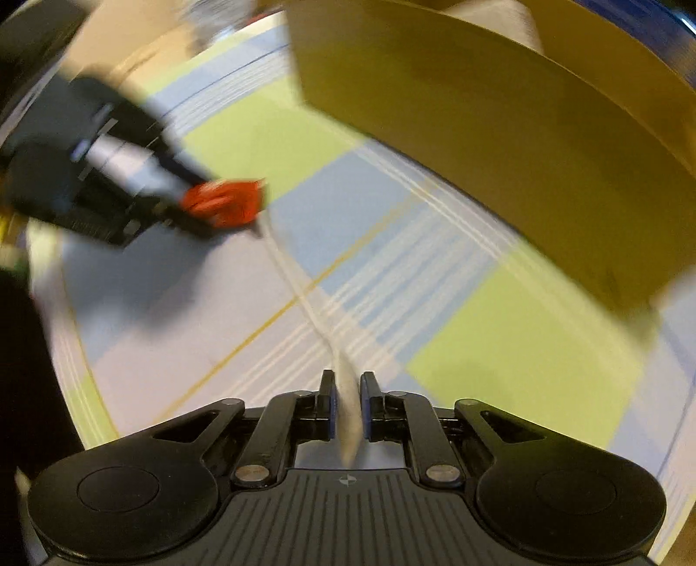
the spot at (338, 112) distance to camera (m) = 0.214
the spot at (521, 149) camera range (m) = 0.140
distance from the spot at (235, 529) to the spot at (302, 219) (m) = 0.178
